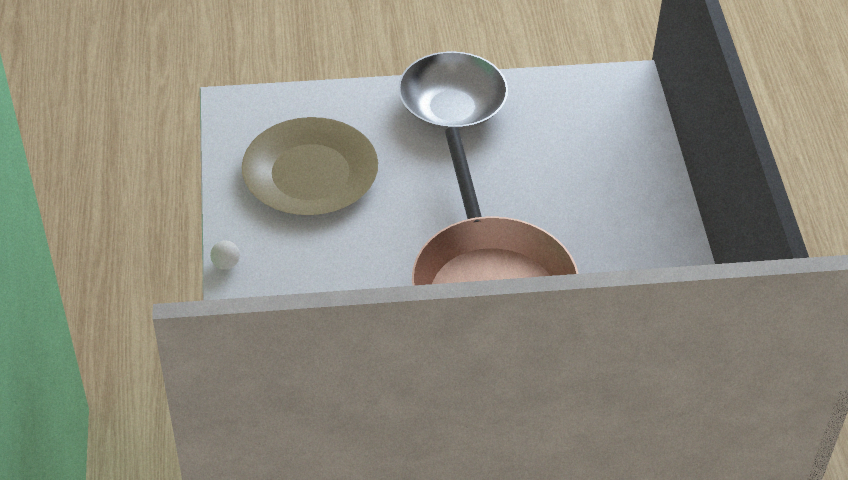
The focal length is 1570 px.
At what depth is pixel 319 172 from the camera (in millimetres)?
2425

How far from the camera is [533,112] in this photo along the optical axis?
2.527 m

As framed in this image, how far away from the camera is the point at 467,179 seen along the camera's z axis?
234.7cm

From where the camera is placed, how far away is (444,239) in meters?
2.298

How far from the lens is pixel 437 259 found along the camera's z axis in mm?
2293

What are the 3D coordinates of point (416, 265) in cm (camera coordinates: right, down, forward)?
(-1.1, 3.7, 225.1)

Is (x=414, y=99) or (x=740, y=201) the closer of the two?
(x=740, y=201)

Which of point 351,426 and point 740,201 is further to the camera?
point 740,201

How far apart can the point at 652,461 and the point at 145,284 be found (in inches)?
69.88

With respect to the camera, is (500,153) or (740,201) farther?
(500,153)

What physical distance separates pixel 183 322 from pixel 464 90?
1058mm

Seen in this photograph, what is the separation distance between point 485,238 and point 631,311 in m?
0.678

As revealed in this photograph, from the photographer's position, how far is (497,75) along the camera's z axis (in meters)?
2.530

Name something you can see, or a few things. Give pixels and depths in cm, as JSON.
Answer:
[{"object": "bowl", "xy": [453, 90], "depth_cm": 255.2}, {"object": "plate", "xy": [309, 166], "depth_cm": 243.3}]

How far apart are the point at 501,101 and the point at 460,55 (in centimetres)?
12.0

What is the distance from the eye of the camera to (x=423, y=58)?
2.546 m

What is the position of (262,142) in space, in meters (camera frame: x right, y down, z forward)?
(-0.253, -0.153, 2.449)

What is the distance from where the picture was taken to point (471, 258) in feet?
7.591
